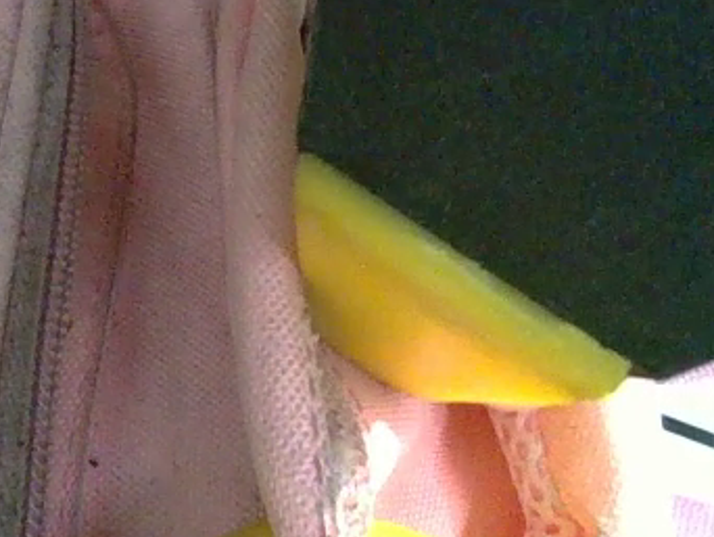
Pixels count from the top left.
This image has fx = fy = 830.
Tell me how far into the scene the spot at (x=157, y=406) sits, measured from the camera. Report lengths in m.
Looks like 0.108 m.
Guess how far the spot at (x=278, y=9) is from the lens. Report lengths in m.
Roughly 0.101 m.
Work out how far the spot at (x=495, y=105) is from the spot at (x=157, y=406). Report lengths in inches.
approx 2.7 in
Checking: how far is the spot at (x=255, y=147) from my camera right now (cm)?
Its depth is about 8.9 cm.
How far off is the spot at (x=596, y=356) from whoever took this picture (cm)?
It's 7.1 cm away.
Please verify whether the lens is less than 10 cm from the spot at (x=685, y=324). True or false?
true
